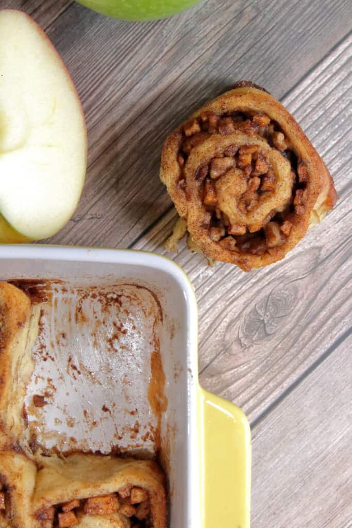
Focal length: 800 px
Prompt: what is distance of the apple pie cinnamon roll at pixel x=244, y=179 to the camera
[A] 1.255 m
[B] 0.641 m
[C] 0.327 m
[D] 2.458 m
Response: [C] 0.327 m

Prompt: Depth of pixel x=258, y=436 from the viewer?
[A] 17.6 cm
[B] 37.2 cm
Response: [B] 37.2 cm

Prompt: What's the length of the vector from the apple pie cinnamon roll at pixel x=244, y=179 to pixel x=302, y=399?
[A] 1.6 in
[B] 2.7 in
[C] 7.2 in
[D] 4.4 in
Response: [D] 4.4 in

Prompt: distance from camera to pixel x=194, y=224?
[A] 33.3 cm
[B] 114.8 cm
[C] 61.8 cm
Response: [A] 33.3 cm

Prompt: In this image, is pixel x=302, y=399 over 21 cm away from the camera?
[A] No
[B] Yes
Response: [B] Yes

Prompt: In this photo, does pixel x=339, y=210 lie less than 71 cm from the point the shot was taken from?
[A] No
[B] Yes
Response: [B] Yes

